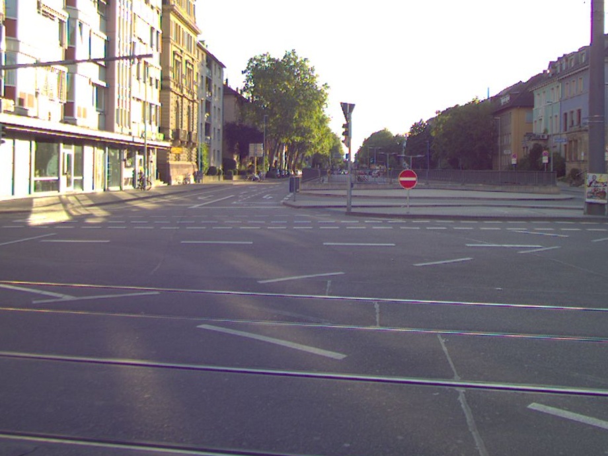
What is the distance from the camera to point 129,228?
630 inches

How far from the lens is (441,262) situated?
35.3 ft

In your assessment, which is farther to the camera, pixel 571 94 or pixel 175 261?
pixel 571 94

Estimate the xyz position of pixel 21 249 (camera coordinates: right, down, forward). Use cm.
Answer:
(-500, 36, 1149)

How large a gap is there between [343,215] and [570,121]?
6588 cm

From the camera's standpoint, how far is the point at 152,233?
14.8 m

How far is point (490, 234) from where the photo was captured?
15.2m

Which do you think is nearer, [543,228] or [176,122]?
[543,228]

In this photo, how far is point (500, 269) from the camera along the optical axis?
10.1 metres

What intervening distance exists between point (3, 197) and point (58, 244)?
19638mm

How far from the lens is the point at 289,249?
1208 centimetres

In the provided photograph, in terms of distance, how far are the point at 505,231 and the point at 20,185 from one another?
79.7ft

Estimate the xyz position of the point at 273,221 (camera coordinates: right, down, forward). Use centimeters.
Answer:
(-90, -19, 1861)

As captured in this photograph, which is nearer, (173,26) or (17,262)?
(17,262)

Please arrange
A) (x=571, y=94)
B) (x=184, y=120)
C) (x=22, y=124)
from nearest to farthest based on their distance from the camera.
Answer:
1. (x=22, y=124)
2. (x=184, y=120)
3. (x=571, y=94)

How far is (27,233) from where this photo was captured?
1466cm

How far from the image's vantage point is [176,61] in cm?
6113

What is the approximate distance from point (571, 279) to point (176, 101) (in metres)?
56.2

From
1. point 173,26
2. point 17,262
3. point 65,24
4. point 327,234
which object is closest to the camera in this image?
point 17,262

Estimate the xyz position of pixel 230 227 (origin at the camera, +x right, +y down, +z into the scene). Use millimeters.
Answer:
(-1856, -16, 16317)

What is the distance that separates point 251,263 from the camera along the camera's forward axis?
33.4ft

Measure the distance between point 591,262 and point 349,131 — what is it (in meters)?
13.3

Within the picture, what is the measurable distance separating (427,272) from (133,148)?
42355 millimetres
